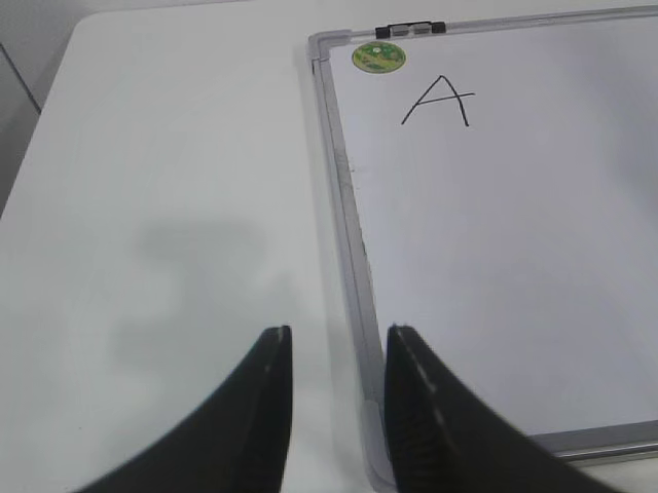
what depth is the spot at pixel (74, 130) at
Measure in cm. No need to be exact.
48 centimeters
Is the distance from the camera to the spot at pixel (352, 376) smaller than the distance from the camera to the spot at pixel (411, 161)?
Yes
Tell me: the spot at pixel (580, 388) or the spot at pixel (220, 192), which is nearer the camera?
The spot at pixel (580, 388)
